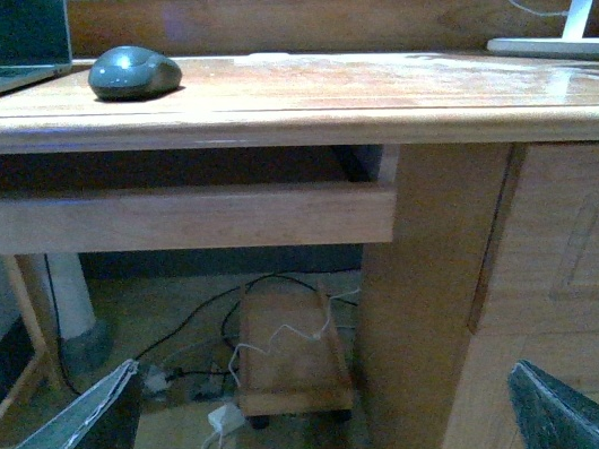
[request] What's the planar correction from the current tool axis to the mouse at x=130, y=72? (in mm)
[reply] 132 millimeters to the left; 32 millimeters up.
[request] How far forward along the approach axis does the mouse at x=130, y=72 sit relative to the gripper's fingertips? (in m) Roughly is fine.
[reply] 0.31 meters.
